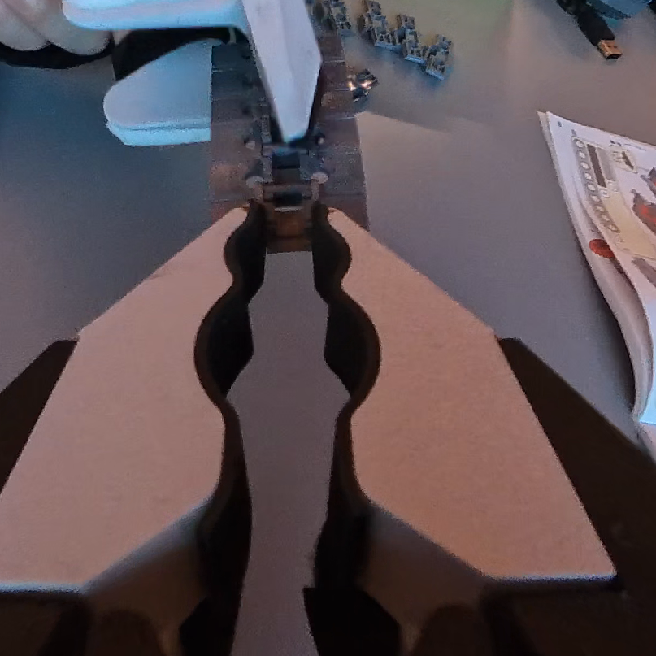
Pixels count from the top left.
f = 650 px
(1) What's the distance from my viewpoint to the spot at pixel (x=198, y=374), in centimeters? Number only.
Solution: 8.9
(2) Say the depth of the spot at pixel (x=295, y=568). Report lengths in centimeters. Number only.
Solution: 19.5
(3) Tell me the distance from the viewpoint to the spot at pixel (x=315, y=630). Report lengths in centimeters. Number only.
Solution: 18.9
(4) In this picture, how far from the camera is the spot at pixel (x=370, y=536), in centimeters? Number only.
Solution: 7.3
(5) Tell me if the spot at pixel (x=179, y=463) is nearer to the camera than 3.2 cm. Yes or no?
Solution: no
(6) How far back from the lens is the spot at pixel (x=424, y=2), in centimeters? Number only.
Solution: 38.3
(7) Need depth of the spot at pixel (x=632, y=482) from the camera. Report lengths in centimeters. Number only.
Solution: 7.7
